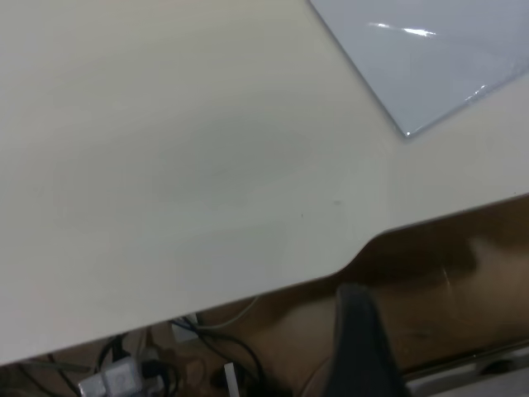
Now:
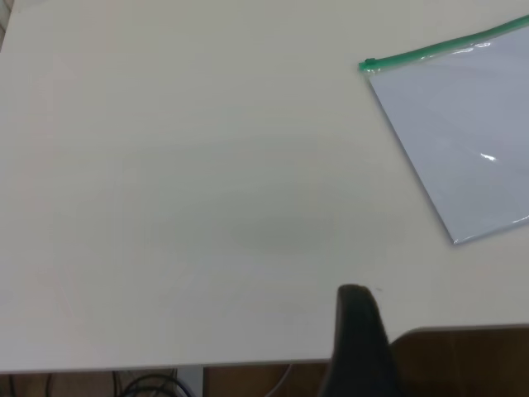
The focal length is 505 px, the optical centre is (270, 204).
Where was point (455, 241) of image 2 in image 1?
[407, 134]
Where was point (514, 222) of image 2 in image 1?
[462, 101]
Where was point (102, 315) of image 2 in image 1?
[60, 289]
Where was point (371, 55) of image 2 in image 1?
out of view
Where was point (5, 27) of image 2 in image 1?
out of view
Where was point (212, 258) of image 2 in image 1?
[161, 206]
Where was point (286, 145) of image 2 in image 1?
[212, 64]
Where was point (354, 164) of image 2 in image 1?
[289, 71]
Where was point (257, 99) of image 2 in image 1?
[168, 15]
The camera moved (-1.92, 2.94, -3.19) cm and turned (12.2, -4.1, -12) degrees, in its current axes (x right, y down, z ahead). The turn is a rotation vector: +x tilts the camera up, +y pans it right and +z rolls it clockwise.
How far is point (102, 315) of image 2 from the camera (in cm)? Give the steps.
In image 1: (60, 289)
Lens distortion: small
Without the rotation = (60, 289) rotated by (-12.2, 4.1, 12) degrees = (67, 356)
Shift in y = 356 - 315 = 41 px
Pixels from centre = 356 - 204 = 152 px
Depth = (focal length * move down - pixels from centre * move ahead) / shift = (505 * 2.94 - 152 * (-3.19)) / 41 = (1484.7 - (-484.88)) / 41 = 1969.58 / 41 = 48.0 cm
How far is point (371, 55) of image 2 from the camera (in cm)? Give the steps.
In image 1: out of view, so can't triangulate
Depth ≈ 59.4 cm
